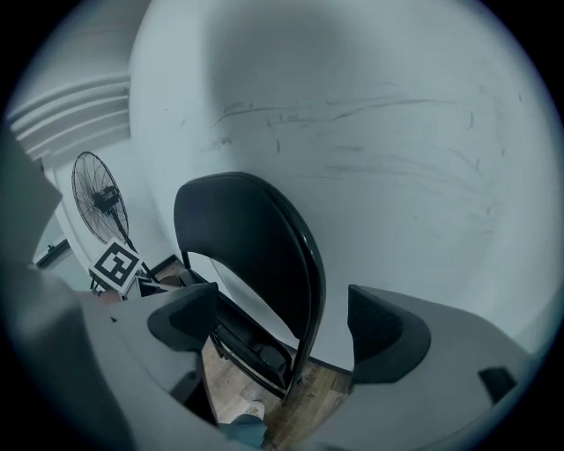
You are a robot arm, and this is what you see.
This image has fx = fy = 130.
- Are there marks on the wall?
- Yes, there are dark scuffs and scratches on the wall.
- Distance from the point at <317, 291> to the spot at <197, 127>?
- approx. 0.310 metres
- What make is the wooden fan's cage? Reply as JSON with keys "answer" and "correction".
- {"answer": null, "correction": "The fan's cage is dark and looks like metal wire, not wood, and no make can be read."}
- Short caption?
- Folding chair against a scuffed wall
